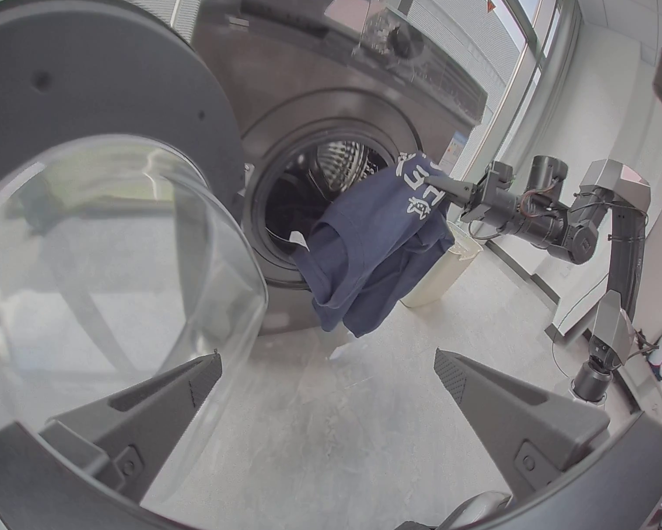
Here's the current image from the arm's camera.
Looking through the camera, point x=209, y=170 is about 19.6cm away.
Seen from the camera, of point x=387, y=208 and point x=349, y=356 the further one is point x=349, y=356.
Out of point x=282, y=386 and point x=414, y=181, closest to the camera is point x=414, y=181.
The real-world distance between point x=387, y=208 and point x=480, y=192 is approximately 13.2cm.
